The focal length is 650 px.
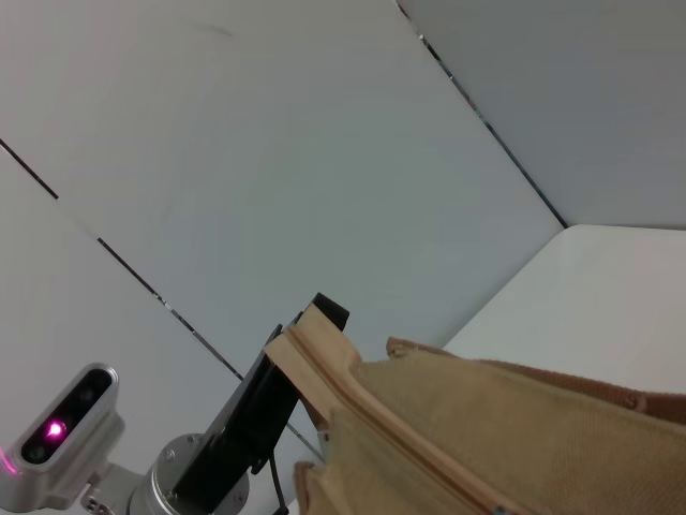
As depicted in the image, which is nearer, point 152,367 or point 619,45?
point 619,45

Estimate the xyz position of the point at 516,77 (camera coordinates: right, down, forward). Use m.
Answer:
(0.163, -0.178, 0.641)

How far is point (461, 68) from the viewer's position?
70.8cm

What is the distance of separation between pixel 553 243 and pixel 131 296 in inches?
18.86

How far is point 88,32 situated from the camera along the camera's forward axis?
0.65 meters

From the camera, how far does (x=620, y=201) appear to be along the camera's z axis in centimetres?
65.7

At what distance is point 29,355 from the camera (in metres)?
0.66

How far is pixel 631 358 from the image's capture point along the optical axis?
0.52 metres

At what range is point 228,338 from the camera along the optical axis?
2.359ft

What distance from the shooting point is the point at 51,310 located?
66.6cm

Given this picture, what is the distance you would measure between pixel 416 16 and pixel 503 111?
138mm

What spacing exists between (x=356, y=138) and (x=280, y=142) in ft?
0.28

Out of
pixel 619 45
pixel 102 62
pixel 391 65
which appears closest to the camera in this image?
pixel 619 45

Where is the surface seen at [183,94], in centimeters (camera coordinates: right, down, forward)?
(-17.2, -17.0, 67.5)

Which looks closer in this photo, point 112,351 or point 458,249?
point 112,351

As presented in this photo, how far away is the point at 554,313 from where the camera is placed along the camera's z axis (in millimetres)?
643

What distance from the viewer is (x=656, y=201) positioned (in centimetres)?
61.0

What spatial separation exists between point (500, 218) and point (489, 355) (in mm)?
183

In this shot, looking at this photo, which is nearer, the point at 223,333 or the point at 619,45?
the point at 619,45

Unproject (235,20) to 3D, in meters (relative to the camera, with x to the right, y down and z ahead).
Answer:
(-0.119, -0.247, 0.678)

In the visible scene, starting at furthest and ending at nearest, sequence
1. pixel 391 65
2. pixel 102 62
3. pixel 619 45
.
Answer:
pixel 391 65 → pixel 102 62 → pixel 619 45

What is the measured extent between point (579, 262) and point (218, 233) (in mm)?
386

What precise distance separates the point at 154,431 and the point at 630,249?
527 mm
